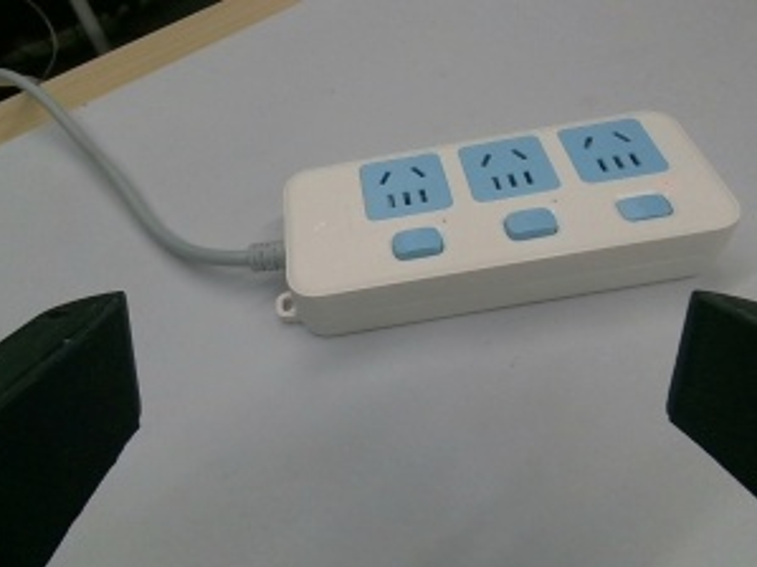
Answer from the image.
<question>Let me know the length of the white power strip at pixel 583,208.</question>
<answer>165 mm.</answer>
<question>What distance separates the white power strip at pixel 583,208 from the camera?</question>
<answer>205 mm.</answer>
